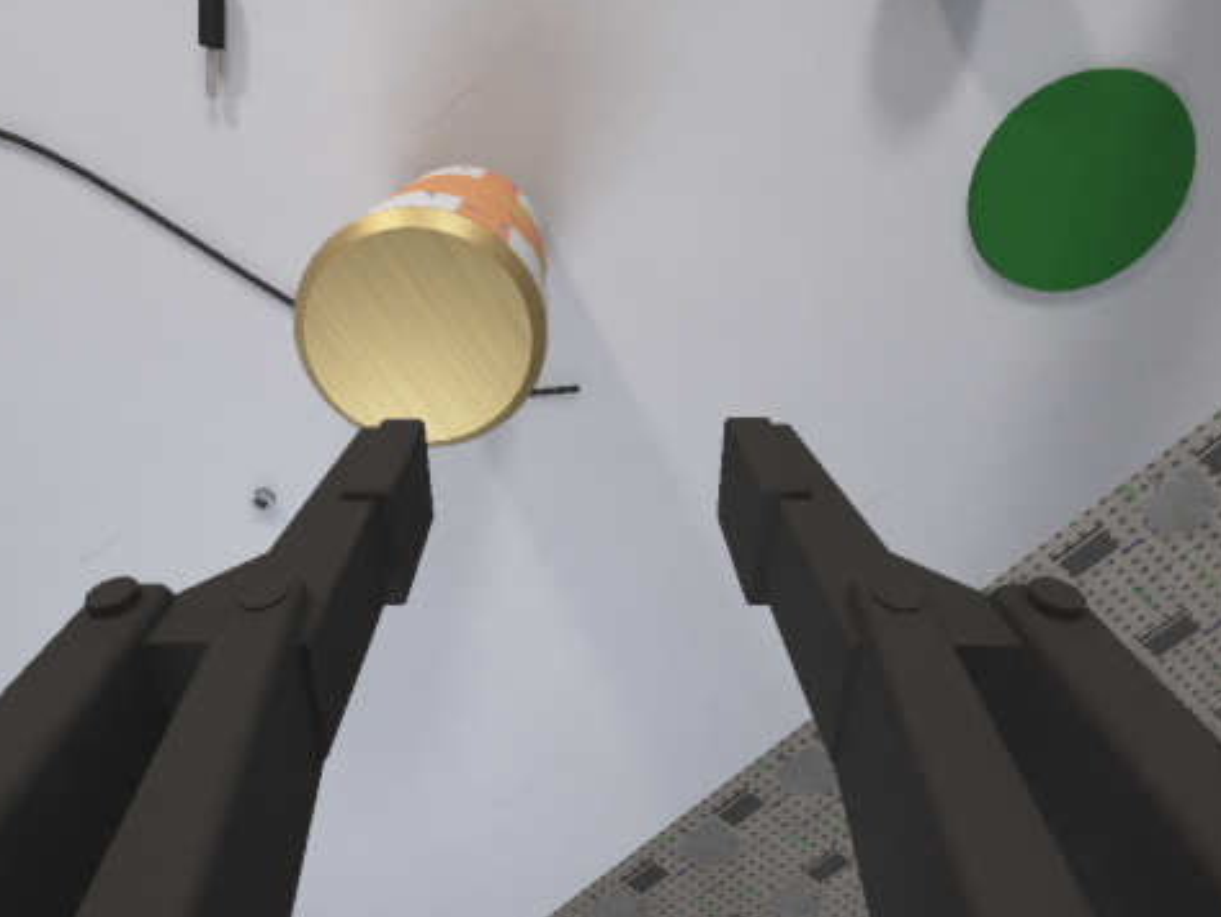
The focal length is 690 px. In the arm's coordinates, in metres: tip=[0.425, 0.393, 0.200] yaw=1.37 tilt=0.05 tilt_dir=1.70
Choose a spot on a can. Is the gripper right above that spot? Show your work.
Can: at (428, 307)
Spot straight below the gripper: (552, 240)
Offset right in the image ≈ -0.034 m
Offset up in the image ≈ 0.006 m (as if seen from straight overhead; perspective puts the point's pixel below the landing spot)
Image right, in the arm's axes = (cos(yaw), sin(yaw)) = (cos(1.37), sin(1.37)) = (0.199, 0.980)
Image up, in the arm's axes = (-sin(yaw), cos(yaw)) = (-0.980, 0.199)
Move = offset right · image right + offset up · image up = -0.034 · (0.199, 0.980) + 0.006 · (-0.980, 0.199) = (-0.013, -0.032) m
Target = tip + move = (0.425, 0.393) + (-0.013, -0.032) = (0.412, 0.361) m
Length of the move = √((-0.013)² + (-0.032)²) = 0.035 m
Lined up (within 0.02 m)? 0.035 ≥ 0.02, so no
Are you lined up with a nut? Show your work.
Nut: at (264, 506)
Spot straight below the gripper: (552, 240)
Offset right in the image ≈ -0.141 m
Offset up in the image ≈ -0.125 m
Image right, in the arm's axes = (cos(yaw), sin(yaw)) = (cos(1.37), sin(1.37)) = (0.199, 0.980)
Image up, in the arm's axes = (-sin(yaw), cos(yaw)) = (-0.980, 0.199)
Move = offset right · image right + offset up · image up = -0.141 · (0.199, 0.980) + (-0.125) · (-0.980, 0.199) = (0.094, -0.163) m
Target = tip + move = (0.425, 0.393) + (0.094, -0.163) = (0.519, 0.230) m
Length of the move = √(0.094² + (-0.163)²) = 0.188 m
Lined up (within 0.02 m)? 0.188 ≥ 0.02, so no
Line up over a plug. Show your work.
Plug: at (212, 24)
Spot straight below the gripper: (552, 240)
Offset right in the image ≈ -0.123 m
Offset up in the image ≈ 0.082 m
Image right, in the arm's axes = (cos(yaw), sin(yaw)) = (cos(1.37), sin(1.37)) = (0.199, 0.980)
Image up, in the arm's axes = (-sin(yaw), cos(yaw)) = (-0.980, 0.199)
Move = offset right · image right + offset up · image up = -0.123 · (0.199, 0.980) + 0.082 · (-0.980, 0.199) = (-0.105, -0.104) m
Target = tip + move = (0.425, 0.393) + (-0.105, -0.104) = (0.320, 0.289) m
Length of the move = √((-0.105)² + (-0.104)²) = 0.148 m
Lined up before the move (within 0.02 m)? 0.148 ≥ 0.02, so no
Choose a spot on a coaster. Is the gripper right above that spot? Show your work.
Coaster: at (1080, 179)
Spot straight below the gripper: (552, 240)
Offset right in the image ≈ 0.216 m
Offset up in the image ≈ 0.023 m
Image right, in the arm's axes = (cos(yaw), sin(yaw)) = (cos(1.37), sin(1.37)) = (0.199, 0.980)
Image up, in the arm's axes = (-sin(yaw), cos(yaw)) = (-0.980, 0.199)
Move = offset right · image right + offset up · image up = 0.216 · (0.199, 0.980) + 0.023 · (-0.980, 0.199) = (0.020, 0.216) m
Target = tip + move = (0.425, 0.393) + (0.020, 0.216) = (0.445, 0.609) m
Length of the move = √(0.020² + 0.216²) = 0.217 m
Lined up (within 0.02 m)? 0.217 ≥ 0.02, so no
